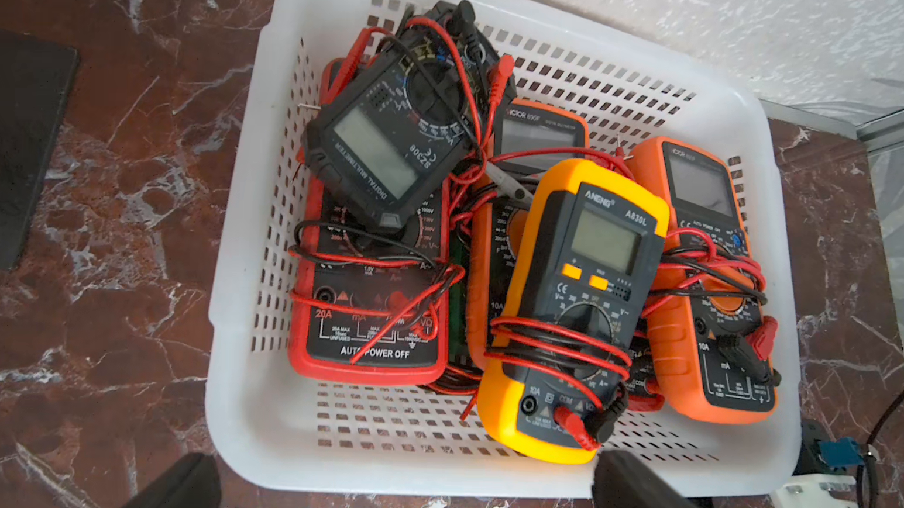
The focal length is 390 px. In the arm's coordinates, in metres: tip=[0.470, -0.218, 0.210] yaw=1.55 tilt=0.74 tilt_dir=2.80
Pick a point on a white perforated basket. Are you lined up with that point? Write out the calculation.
White perforated basket: at (300, 432)
Going straight down, the gripper lands at: (335, 397)
Gap right in the image ~ -0.021 m
Gap up in the image ~ -0.010 m
Image right, in the arm's axes = (cos(yaw), sin(yaw)) = (cos(1.55), sin(1.55)) = (0.021, 1.000)
Image up, in the arm's axes = (-sin(yaw), cos(yaw)) = (-1.000, 0.021)
Move = gap right * image right + gap up * image up = -0.021 * (0.021, 1.000) + (-0.010) * (-1.000, 0.021) = (0.010, -0.021) m
Target = tip + move = (0.470, -0.218) + (0.010, -0.021) = (0.480, -0.239) m
Distance to move = sqrt(0.010**2 + (-0.021)**2) = 0.023 m
Lined up (within 0.02 m)? 0.023 >= 0.02, so no
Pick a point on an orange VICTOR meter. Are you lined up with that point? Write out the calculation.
Orange VICTOR meter: at (710, 330)
Going straight down, the gripper lands at: (335, 397)
Gap right in the image ~ 0.211 m
Gap up in the image ~ 0.035 m
Image right, in the arm's axes = (cos(yaw), sin(yaw)) = (cos(1.55), sin(1.55)) = (0.021, 1.000)
Image up, in the arm's axes = (-sin(yaw), cos(yaw)) = (-1.000, 0.021)
Move = gap right * image right + gap up * image up = 0.211 * (0.021, 1.000) + 0.035 * (-1.000, 0.021) = (-0.031, 0.212) m
Target = tip + move = (0.470, -0.218) + (-0.031, 0.212) = (0.439, -0.006) m
Distance to move = sqrt((-0.031)**2 + 0.212**2) = 0.214 m
Lined up (within 0.02 m)? 0.214 >= 0.02, so no
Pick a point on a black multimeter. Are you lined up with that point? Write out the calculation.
Black multimeter: at (386, 140)
Going straight down, the gripper lands at: (335, 397)
Gap right in the image ~ 0.012 m
Gap up in the image ~ 0.121 m
Image right, in the arm's axes = (cos(yaw), sin(yaw)) = (cos(1.55), sin(1.55)) = (0.021, 1.000)
Image up, in the arm's axes = (-sin(yaw), cos(yaw)) = (-1.000, 0.021)
Move = gap right * image right + gap up * image up = 0.012 * (0.021, 1.000) + 0.121 * (-1.000, 0.021) = (-0.121, 0.015) m
Target = tip + move = (0.470, -0.218) + (-0.121, 0.015) = (0.349, -0.203) m
Distance to move = sqrt((-0.121)**2 + 0.015**2) = 0.122 m
Lined up (within 0.02 m)? 0.122 >= 0.02, so no
